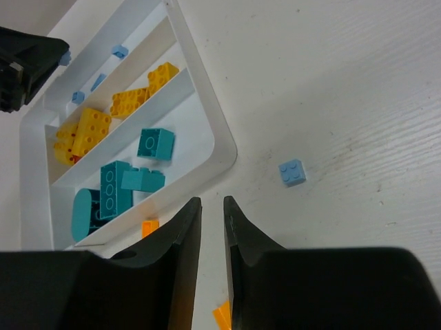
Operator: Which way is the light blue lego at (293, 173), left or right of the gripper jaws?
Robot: Right
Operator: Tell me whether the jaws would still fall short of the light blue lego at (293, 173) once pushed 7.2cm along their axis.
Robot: No
